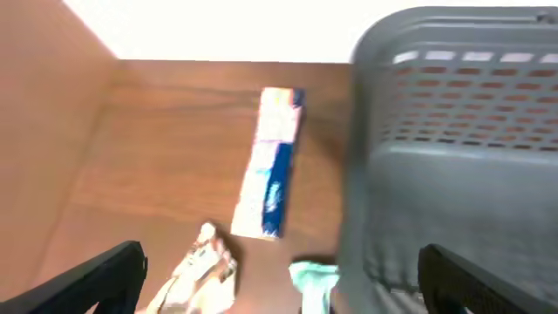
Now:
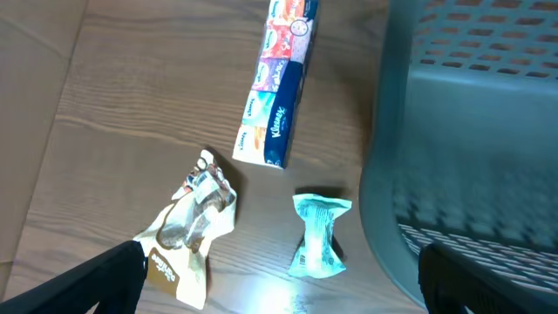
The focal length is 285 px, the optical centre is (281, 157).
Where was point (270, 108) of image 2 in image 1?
[265, 184]
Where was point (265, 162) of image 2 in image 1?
[263, 233]
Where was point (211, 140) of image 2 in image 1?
[212, 214]
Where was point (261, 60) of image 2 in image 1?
[256, 143]
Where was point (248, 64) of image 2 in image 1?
[245, 144]
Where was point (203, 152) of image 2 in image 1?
[204, 225]
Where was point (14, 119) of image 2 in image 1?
[31, 202]
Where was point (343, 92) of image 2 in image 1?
[331, 166]
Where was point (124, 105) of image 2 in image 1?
[132, 184]
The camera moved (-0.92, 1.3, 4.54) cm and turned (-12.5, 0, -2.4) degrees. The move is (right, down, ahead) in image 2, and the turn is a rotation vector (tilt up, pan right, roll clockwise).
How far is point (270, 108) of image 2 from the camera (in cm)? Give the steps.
Match in image 1: (265, 184)
Lens distortion: small
Corrected for the turn = (265, 184) rotated by (12.5, 0, 2.4) degrees = (265, 121)
Parallax in y = 121 - 108 = 13 px
Pixels from centre = 121 - 157 = -36 px
Depth = (focal length · move down - pixels from centre · move ahead) / parallax = (285 · 1.3 - (-36) · 4.54) / 13 = (370.5 - (-163.44)) / 13 = 533.94 / 13 = 41.1 cm
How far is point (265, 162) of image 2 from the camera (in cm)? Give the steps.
Match in image 1: (263, 233)
Lens distortion: small
Corrected for the turn = (263, 233) rotated by (12.5, 0, 2.4) degrees = (262, 168)
Parallax in y = 168 - 162 = 6 px, too small to triangulate
Depth ≈ 41.1 cm
